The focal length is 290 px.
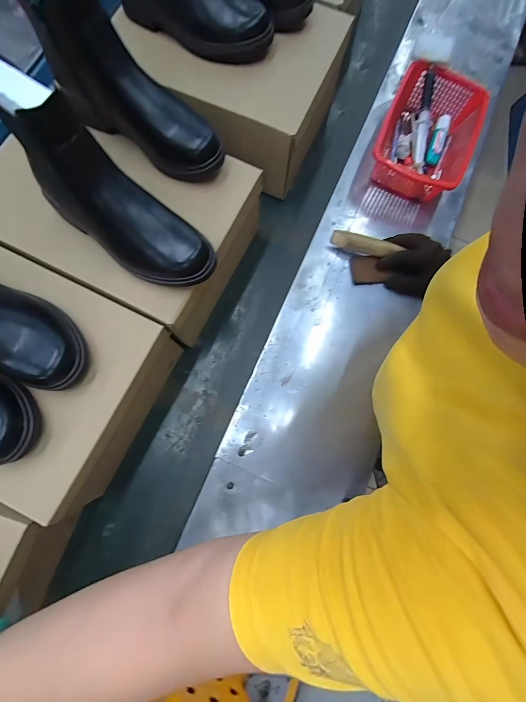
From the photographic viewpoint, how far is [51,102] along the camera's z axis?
0.239m

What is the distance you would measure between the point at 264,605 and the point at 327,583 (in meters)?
0.044

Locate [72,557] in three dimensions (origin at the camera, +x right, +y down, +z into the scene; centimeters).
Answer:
(-26.1, 28.3, 40.3)

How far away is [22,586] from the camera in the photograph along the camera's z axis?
0.343 meters

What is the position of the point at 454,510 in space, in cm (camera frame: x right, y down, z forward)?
(9.2, 7.6, 14.1)

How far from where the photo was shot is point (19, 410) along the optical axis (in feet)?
1.031

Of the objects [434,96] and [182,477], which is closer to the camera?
[182,477]

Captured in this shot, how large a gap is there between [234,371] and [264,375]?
0.183ft

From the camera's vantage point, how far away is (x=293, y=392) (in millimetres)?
468

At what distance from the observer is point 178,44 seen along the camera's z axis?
443 mm

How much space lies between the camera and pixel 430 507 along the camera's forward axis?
0.482 ft

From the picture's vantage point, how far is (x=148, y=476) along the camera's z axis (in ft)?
1.513

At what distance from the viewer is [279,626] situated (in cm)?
16.3

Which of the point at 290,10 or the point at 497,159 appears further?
the point at 497,159

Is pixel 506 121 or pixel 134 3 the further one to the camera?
pixel 506 121

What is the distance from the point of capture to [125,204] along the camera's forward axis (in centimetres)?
31.1

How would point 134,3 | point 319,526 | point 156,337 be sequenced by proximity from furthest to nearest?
point 134,3
point 156,337
point 319,526

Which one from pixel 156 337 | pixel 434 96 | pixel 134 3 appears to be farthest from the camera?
pixel 434 96

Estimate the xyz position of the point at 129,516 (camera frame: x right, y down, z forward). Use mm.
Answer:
(-201, 250, 442)

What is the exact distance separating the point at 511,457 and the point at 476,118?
648 mm

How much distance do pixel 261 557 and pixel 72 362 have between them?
27.4 cm

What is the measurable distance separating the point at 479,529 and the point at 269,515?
1.127 feet

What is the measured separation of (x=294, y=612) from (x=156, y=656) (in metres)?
0.114
